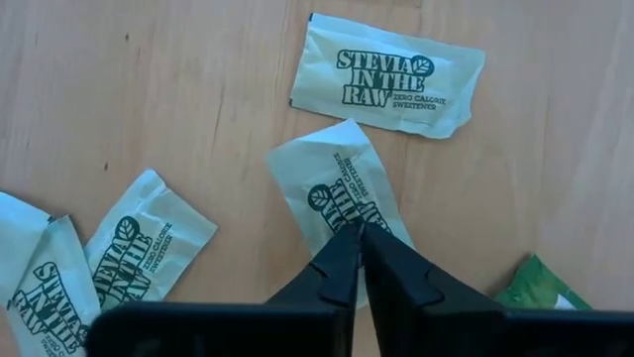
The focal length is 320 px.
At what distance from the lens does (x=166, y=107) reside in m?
0.111

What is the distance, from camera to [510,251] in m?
0.108

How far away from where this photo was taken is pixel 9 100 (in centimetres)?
11.2

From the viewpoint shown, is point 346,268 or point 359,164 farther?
point 359,164

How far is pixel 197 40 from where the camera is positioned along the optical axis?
0.111m

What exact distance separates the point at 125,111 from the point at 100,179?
0.025 metres

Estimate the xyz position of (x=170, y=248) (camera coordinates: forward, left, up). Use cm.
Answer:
(10.9, 5.1, -2.3)

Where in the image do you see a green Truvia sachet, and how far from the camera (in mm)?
(535, 289), 106 mm

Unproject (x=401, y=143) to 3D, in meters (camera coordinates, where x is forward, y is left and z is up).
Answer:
(0.109, -0.028, 0.013)

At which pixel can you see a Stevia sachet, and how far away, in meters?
[391, 77], 0.109 meters

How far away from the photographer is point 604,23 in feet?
0.356

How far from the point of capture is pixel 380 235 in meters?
0.095

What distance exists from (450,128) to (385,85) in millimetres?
26

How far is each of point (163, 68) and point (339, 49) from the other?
2.41 inches

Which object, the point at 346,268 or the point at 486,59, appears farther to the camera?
the point at 486,59

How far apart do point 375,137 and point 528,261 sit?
0.066m

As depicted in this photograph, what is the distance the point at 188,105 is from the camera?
0.111 m

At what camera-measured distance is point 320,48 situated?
10.9 centimetres
